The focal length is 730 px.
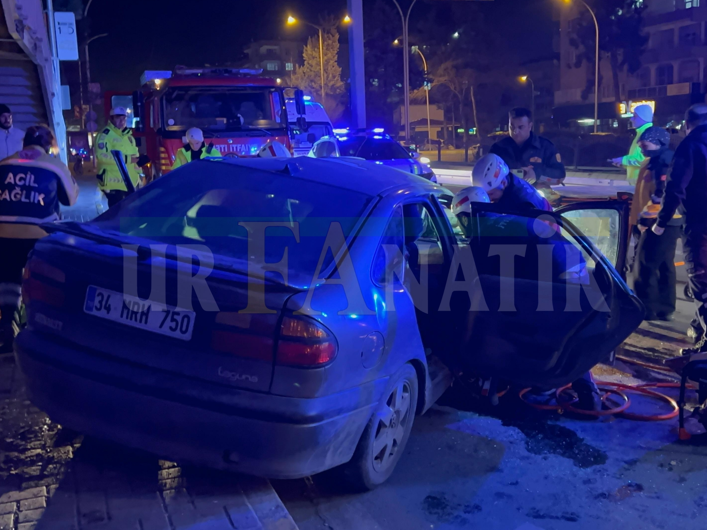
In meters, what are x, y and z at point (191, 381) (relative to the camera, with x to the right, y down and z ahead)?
(-0.65, 0.47, 2.94)

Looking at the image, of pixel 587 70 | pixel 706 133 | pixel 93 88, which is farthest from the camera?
pixel 587 70

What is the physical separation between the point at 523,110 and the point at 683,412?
4037 mm

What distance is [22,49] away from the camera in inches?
467

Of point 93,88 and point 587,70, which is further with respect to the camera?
point 587,70

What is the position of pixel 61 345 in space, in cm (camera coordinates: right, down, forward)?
(-128, 35, 321)

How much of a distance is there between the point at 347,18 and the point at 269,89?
8949 millimetres

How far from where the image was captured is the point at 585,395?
4.56 m

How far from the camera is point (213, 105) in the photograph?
40.0 feet

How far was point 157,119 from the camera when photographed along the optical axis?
39.3ft

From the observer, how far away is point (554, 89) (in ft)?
216

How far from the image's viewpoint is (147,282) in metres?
3.06

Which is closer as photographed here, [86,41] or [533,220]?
[533,220]

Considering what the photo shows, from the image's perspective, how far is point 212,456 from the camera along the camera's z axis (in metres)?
2.95

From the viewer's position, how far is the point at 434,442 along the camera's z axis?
164 inches

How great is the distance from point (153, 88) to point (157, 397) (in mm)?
10745

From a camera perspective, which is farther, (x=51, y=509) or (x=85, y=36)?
(x=85, y=36)

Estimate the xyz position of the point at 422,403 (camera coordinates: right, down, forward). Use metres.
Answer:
(0.37, 0.74, 3.89)

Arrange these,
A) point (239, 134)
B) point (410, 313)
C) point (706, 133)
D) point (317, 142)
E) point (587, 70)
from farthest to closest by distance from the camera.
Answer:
point (587, 70) > point (239, 134) > point (317, 142) > point (706, 133) > point (410, 313)

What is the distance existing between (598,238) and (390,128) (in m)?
57.6

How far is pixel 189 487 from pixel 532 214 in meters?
2.20

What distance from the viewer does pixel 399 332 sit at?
3438mm

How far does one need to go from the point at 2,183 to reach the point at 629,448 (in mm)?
4449
